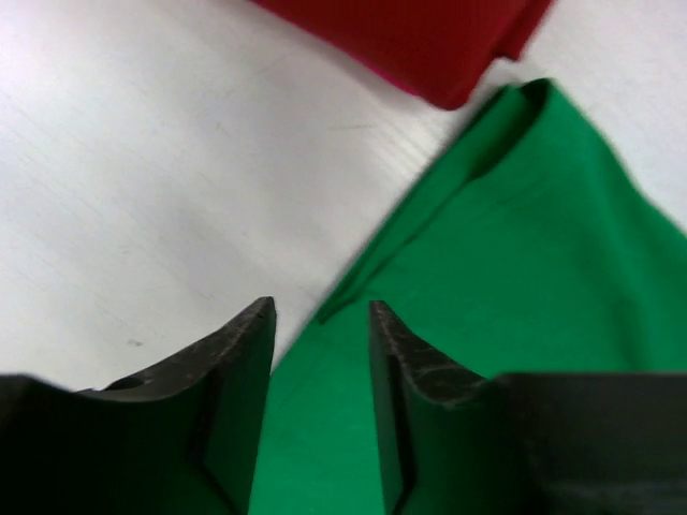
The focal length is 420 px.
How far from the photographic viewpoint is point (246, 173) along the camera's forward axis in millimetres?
181

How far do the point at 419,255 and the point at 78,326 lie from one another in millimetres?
168

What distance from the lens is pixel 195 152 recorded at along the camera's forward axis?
17.9 cm

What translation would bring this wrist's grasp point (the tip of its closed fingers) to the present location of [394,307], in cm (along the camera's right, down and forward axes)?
(3.2, 0.4, 4.5)

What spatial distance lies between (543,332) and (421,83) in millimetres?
131

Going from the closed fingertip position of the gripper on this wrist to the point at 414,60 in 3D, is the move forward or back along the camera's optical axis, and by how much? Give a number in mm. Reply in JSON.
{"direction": "back", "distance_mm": 37}

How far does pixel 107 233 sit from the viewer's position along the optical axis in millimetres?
191

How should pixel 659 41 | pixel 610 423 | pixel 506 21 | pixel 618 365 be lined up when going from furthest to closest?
pixel 618 365 > pixel 659 41 > pixel 506 21 > pixel 610 423

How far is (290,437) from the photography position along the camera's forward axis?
218mm

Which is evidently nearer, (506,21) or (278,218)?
(506,21)

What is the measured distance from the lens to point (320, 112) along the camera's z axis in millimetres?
172

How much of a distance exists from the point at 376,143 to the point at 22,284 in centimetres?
18.0

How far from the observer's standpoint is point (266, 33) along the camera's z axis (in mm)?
165

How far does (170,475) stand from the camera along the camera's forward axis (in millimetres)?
61

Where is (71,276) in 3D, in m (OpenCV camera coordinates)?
(-0.125, 0.007, 0.198)

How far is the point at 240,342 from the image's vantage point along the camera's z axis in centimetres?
10.1

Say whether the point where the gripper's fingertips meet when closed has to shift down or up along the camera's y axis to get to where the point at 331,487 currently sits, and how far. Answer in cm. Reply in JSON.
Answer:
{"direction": "down", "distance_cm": 10.5}

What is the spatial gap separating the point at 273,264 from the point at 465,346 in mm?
97

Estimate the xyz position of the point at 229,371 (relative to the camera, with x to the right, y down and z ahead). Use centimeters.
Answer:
(-2.1, 2.2, 8.5)

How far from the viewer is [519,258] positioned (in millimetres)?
182

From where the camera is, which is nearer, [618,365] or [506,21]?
[506,21]

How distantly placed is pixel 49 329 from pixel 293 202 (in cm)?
13.9

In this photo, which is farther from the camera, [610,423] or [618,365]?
[618,365]

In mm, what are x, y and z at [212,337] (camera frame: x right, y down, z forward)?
(-31, 19, 106)

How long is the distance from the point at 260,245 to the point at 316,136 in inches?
2.10

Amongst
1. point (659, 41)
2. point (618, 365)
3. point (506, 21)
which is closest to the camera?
point (506, 21)

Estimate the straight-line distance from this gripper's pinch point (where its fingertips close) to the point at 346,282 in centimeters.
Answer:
4.5
